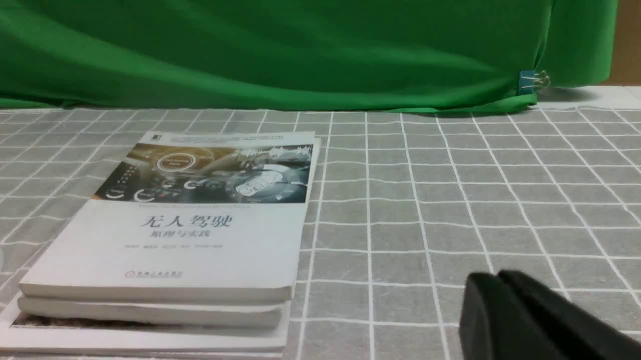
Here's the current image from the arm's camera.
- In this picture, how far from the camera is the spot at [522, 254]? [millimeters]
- ~360 mm
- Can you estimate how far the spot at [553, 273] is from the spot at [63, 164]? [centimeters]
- ~51.7 cm
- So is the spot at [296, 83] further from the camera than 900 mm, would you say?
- no
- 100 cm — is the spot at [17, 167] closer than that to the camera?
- yes
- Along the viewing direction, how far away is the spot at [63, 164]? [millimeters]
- ~526 mm
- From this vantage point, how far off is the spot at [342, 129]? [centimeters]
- ~57.6 cm
